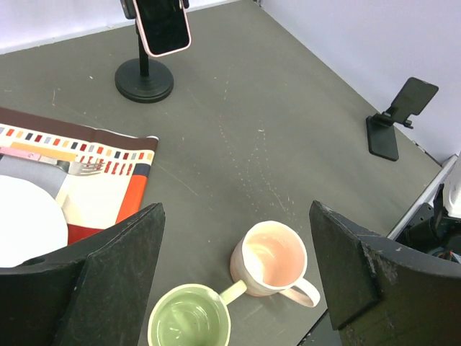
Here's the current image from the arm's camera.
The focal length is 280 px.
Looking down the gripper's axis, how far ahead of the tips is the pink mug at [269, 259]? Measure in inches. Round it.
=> 4 in
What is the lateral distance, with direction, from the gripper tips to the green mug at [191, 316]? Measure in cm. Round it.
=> 6 cm to the left
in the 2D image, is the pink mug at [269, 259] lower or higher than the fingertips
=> lower
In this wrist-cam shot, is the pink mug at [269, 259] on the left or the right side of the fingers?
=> right
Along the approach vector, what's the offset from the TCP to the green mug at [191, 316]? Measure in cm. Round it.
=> 1 cm
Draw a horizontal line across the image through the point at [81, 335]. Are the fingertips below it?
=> no
